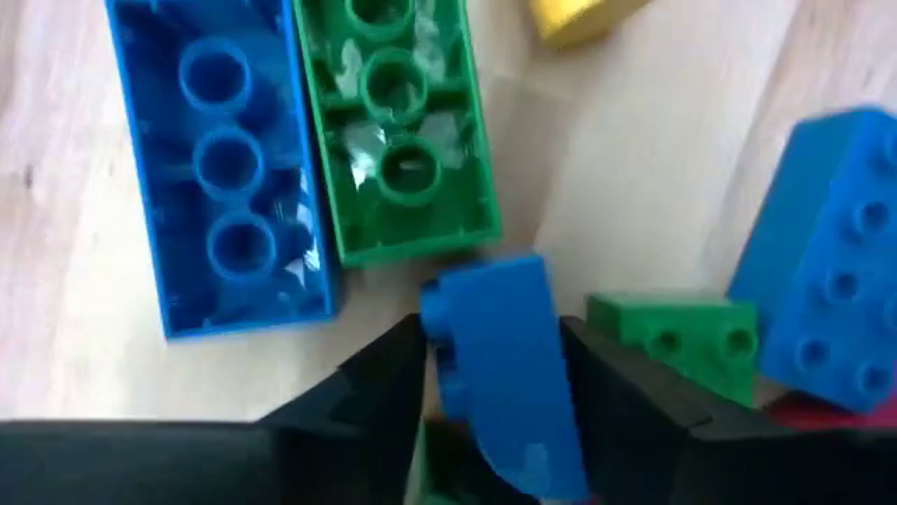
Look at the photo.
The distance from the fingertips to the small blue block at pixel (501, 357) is 32 millimeters.
